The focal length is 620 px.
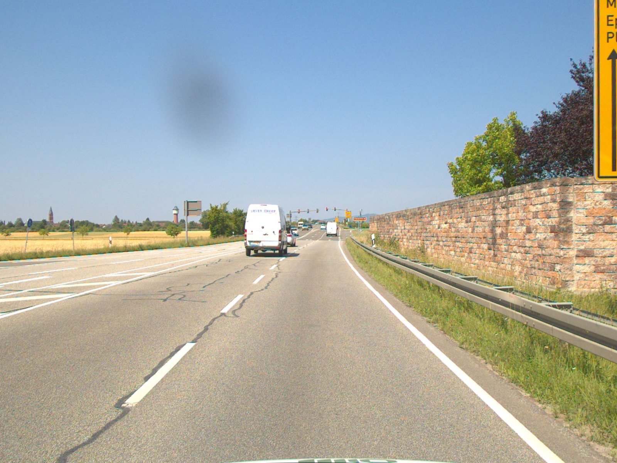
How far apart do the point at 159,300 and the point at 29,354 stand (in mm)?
5551

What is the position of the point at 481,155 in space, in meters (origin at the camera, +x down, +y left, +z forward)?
(-2.49, -5.98, 21.48)

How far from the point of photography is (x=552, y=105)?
19327 mm

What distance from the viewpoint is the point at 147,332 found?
9.13 m

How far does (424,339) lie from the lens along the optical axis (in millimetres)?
8804

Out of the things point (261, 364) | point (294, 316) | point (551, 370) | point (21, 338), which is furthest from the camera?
point (294, 316)

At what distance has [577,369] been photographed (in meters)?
6.01

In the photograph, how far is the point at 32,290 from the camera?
14.5 metres

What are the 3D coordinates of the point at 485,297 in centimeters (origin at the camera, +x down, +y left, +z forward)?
(93, -261, 915)

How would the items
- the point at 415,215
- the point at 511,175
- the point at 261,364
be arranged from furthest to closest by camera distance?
1. the point at 415,215
2. the point at 511,175
3. the point at 261,364

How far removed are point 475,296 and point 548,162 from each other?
1044 centimetres

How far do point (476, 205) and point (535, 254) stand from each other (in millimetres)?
4693

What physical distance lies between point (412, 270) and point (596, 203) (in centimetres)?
486

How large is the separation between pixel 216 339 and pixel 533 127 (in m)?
14.4

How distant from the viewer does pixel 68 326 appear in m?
9.53

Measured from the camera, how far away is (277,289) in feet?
51.1

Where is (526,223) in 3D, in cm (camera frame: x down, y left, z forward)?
(-18, -514, 1464)

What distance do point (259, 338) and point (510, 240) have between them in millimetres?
9099

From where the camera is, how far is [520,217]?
49.1 feet

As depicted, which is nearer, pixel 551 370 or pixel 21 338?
pixel 551 370

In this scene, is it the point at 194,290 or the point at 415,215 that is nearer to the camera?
the point at 194,290

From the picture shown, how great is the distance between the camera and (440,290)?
41.1 ft

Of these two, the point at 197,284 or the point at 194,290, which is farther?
the point at 197,284
